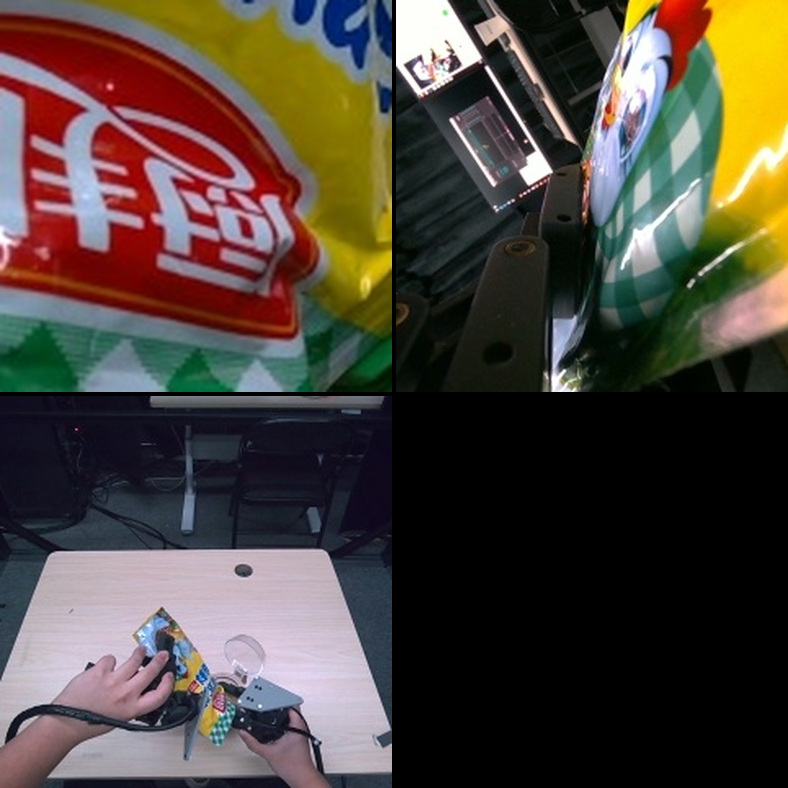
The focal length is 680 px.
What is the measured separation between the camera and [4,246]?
5.5cm

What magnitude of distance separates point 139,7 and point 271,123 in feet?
0.056

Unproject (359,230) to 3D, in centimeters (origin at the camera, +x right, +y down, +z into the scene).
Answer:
(1.9, 0.4, 7.8)

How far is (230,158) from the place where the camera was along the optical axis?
68 mm

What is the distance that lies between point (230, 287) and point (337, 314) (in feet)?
0.067

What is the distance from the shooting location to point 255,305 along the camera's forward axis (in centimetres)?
6.6

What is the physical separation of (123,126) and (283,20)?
20 mm

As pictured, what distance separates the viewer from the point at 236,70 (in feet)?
0.226

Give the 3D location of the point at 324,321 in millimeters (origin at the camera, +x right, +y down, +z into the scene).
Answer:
(15, 15, 77)

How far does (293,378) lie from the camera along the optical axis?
68mm

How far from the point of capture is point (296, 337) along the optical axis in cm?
6.9

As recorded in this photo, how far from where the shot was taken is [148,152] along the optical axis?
2.50 inches

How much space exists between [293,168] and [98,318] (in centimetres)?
2.7

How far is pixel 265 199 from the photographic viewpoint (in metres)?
0.069

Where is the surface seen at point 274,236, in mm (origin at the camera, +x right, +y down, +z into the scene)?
(8, 4, 67)

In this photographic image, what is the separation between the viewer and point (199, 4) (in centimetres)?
6.7
